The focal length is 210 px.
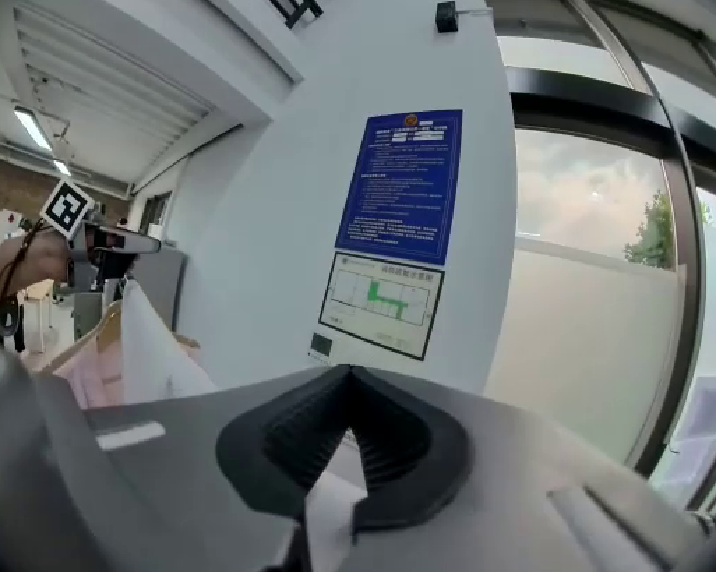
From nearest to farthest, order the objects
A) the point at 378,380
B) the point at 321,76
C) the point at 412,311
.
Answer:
the point at 378,380, the point at 412,311, the point at 321,76

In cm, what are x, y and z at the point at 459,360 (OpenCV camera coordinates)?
(22.0, 16.6, 42.6)

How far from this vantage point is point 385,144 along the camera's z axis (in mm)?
533

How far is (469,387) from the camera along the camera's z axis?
413mm

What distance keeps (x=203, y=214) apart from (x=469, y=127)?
4.528 ft

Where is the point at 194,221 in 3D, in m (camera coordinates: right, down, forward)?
(-1.043, -0.391, 1.108)

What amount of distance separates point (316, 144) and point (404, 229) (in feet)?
1.626

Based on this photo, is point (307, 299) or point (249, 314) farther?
point (249, 314)

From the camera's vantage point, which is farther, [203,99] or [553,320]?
[203,99]

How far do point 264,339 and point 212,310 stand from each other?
0.409 m

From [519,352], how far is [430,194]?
0.619 meters

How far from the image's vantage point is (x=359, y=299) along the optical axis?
0.540 metres

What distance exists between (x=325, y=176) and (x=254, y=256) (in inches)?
15.87

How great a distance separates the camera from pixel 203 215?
1.051 metres

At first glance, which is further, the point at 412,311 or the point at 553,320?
the point at 553,320

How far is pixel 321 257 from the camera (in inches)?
23.74

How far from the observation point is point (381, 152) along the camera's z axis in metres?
0.536

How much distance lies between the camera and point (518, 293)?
2.095 ft

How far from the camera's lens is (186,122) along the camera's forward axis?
1.172m

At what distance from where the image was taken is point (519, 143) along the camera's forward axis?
2.156 feet

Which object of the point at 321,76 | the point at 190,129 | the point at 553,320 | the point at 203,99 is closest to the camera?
the point at 553,320

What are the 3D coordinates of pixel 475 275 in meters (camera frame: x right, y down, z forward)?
(0.254, -0.019, 0.423)

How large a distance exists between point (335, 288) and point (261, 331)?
34.1 centimetres
